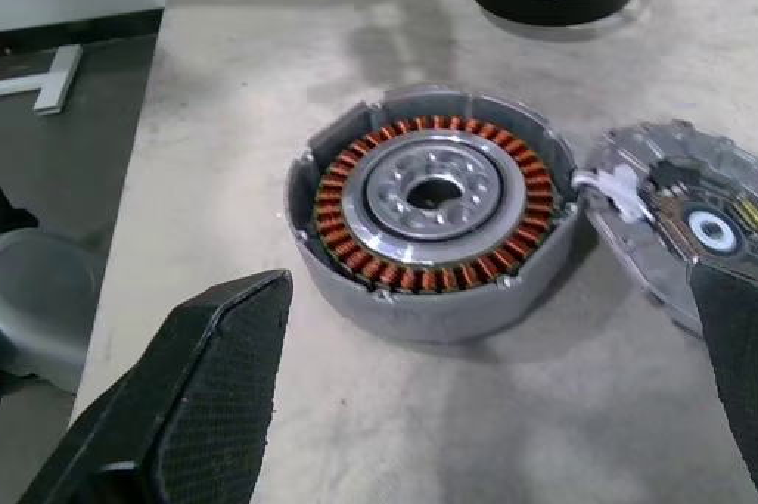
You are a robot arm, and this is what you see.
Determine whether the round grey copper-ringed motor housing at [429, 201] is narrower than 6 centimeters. no
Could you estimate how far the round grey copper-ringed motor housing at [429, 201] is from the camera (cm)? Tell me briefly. Approximately 19.9 centimeters.
